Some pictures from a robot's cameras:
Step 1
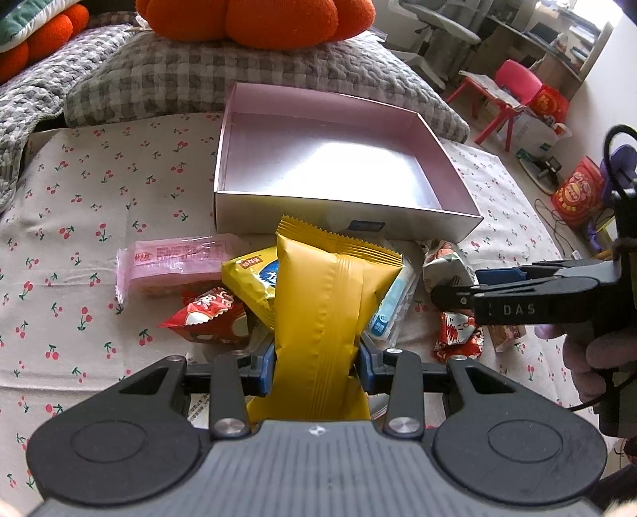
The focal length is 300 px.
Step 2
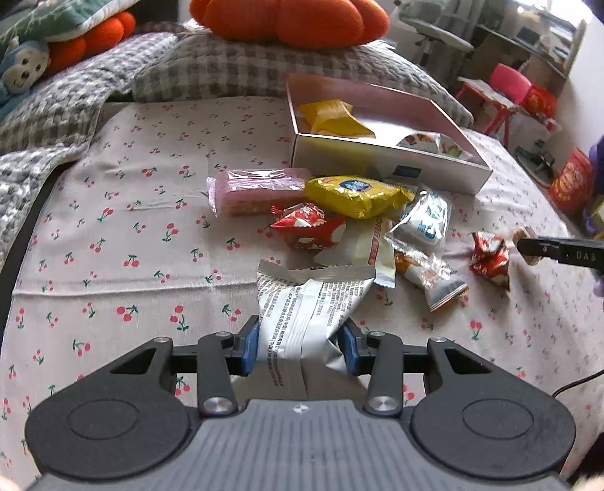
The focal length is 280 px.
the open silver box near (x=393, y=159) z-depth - 10.5 inches
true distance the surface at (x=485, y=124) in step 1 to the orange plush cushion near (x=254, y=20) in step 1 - 69.6 inches
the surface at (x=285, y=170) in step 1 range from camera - 11.5 inches
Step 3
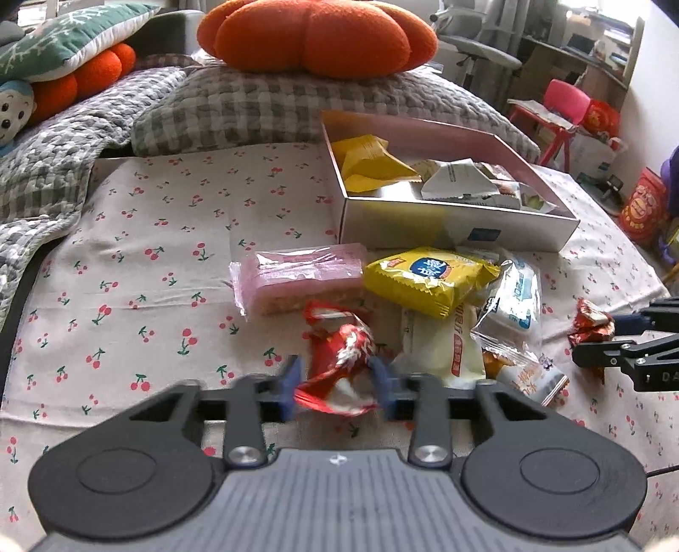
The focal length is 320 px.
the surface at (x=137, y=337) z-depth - 7.0 inches
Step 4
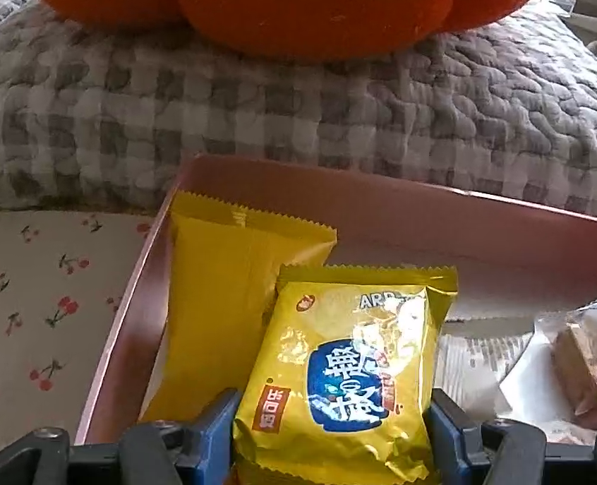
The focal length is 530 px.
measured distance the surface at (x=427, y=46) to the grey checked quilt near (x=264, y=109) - 4.8 inches
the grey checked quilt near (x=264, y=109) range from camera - 11.1 inches
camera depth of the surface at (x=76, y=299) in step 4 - 9.6 inches
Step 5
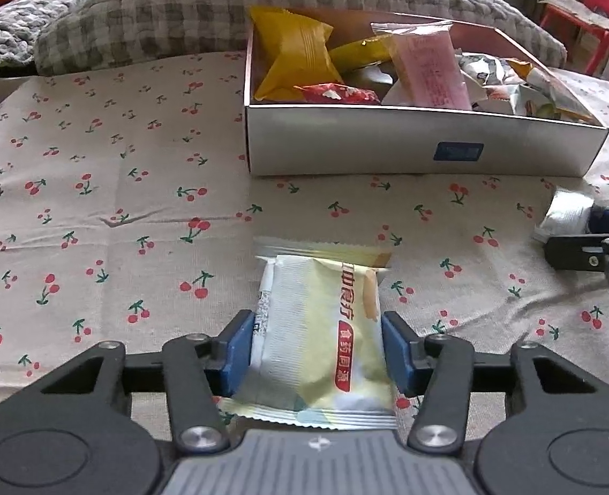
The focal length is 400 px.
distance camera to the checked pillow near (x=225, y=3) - 13.0 inches
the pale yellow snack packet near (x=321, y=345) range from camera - 5.6 inches
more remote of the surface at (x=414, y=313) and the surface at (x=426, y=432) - the surface at (x=414, y=313)
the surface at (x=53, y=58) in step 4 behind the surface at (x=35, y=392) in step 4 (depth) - 2.8 inches
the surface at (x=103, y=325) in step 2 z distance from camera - 6.4 inches
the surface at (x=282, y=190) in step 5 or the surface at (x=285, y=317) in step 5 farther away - the surface at (x=282, y=190) in step 5
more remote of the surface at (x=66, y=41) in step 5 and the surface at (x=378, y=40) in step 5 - the surface at (x=66, y=41) in step 5
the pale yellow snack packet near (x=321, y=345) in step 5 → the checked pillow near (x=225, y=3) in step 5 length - 13.5 inches
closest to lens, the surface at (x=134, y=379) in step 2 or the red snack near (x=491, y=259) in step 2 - the surface at (x=134, y=379) in step 2
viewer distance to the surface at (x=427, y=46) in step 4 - 12.6 inches
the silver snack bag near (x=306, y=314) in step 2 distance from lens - 5.1 inches
